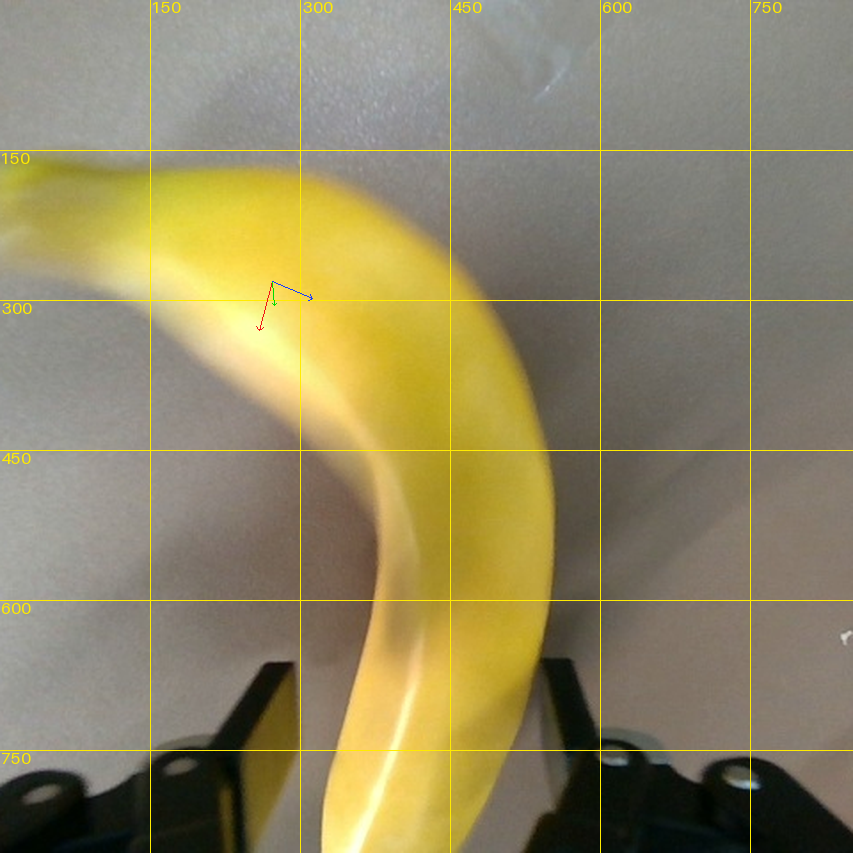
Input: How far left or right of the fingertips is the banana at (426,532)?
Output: right by 0.4 cm
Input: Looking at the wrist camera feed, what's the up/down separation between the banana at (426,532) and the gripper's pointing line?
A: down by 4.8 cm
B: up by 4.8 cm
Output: B
